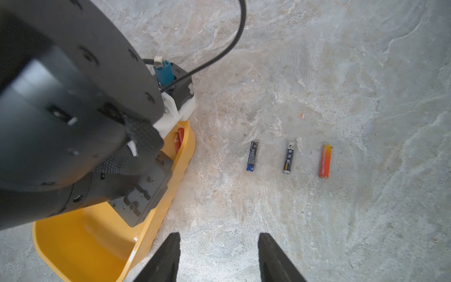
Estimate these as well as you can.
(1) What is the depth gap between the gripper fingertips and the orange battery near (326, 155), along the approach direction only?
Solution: 12.9 cm
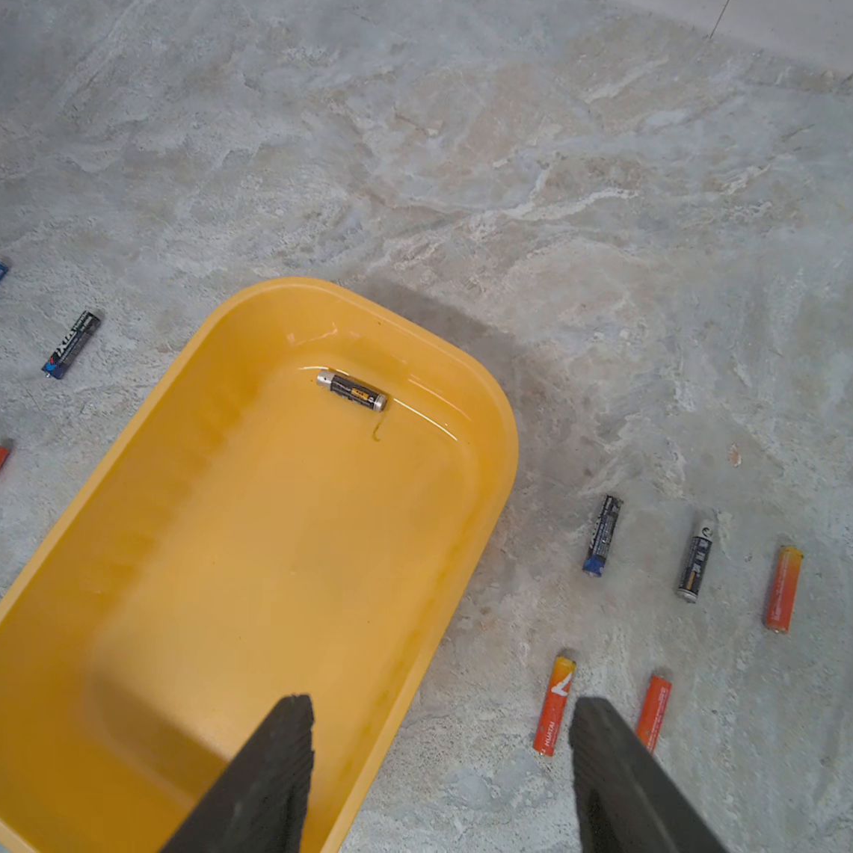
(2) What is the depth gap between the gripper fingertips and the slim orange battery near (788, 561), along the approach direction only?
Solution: 15.4 cm
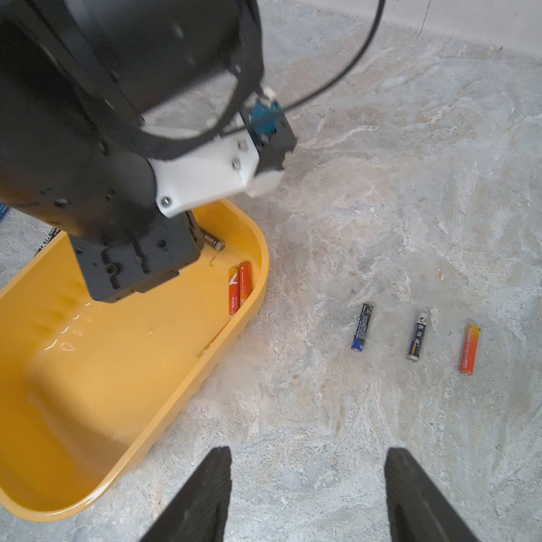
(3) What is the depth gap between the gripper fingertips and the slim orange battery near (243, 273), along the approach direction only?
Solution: 21.3 cm
